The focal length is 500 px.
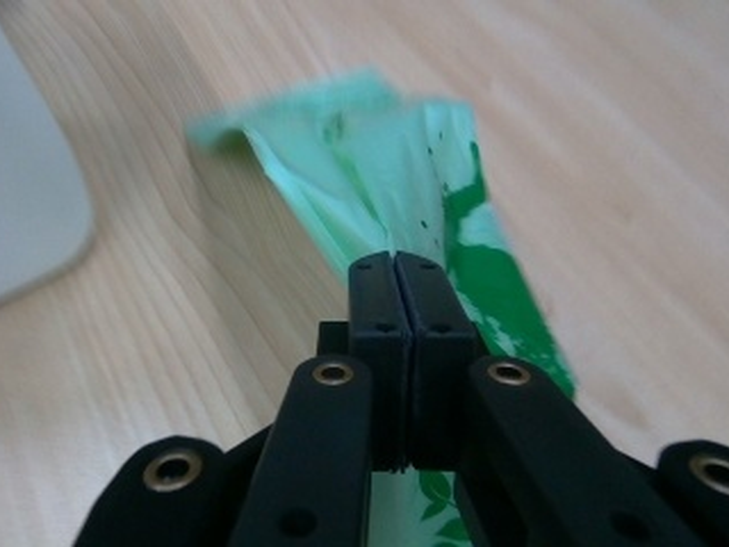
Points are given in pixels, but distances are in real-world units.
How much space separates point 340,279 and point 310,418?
0.140 meters

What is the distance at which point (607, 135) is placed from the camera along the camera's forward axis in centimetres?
25.0

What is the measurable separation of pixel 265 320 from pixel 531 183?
0.448 ft

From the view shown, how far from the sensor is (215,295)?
19.6 cm

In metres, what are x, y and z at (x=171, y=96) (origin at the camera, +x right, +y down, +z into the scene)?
(-0.097, -0.089, 0.244)

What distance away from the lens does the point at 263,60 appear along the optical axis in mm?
259

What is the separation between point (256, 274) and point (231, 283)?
0.035 ft

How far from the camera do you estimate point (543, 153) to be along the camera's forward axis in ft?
0.792

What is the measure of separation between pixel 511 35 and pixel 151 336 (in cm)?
24.6

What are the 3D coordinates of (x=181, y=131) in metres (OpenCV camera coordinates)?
(-0.088, -0.069, 0.234)

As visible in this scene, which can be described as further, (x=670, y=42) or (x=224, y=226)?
(x=670, y=42)

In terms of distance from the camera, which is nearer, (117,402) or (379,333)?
(379,333)

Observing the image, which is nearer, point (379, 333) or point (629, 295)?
point (379, 333)

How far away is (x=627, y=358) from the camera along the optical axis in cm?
19.6

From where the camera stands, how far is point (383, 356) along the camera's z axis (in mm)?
81

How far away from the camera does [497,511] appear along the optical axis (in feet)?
0.225

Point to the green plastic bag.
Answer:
(395, 172)

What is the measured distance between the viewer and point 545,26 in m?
0.287
